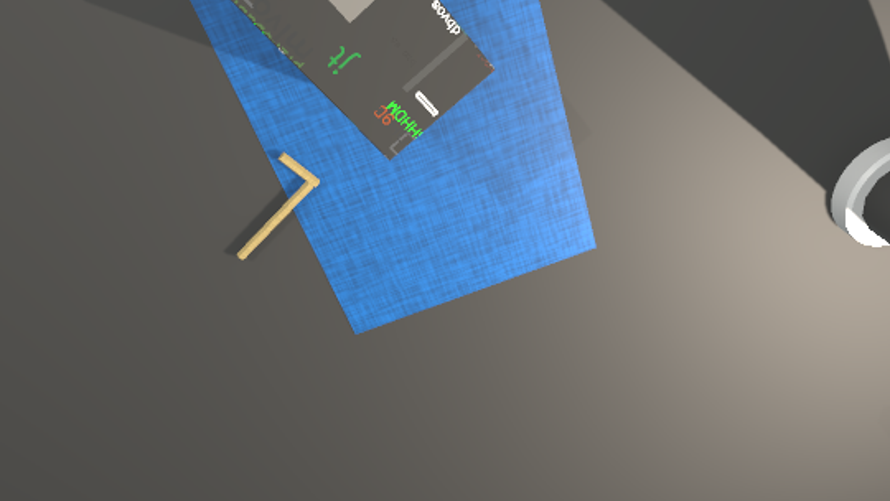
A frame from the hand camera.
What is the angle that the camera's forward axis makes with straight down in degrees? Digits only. 32
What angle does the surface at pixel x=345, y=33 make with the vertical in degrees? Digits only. 90
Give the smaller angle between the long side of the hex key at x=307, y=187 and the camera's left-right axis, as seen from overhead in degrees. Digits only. 44
